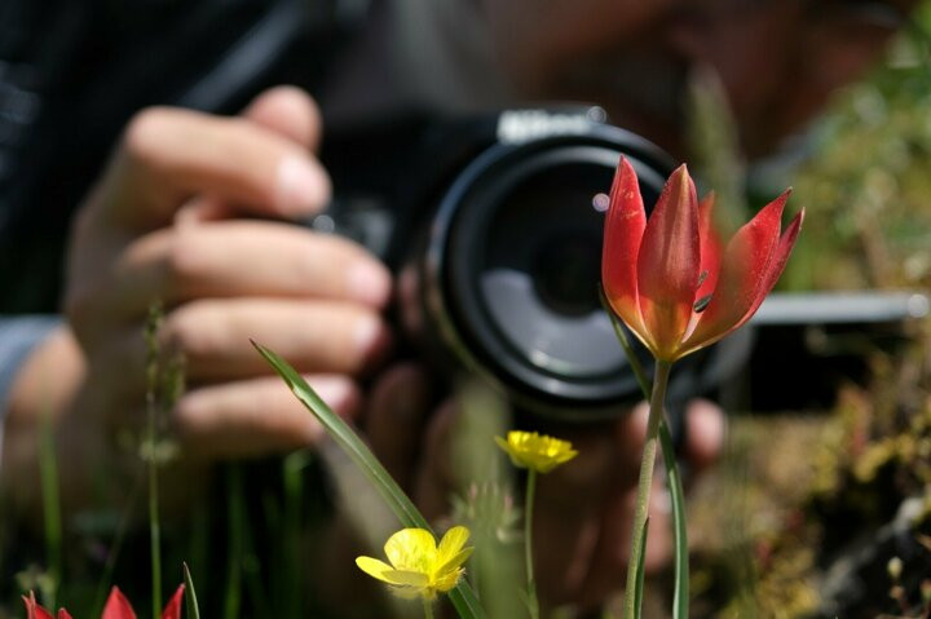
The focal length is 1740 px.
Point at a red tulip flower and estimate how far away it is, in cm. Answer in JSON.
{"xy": [687, 265], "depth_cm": 33.3}
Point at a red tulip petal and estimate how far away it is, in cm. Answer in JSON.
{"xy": [669, 264], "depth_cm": 33.4}
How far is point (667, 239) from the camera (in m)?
0.33
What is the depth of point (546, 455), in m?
0.37
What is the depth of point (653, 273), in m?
0.33
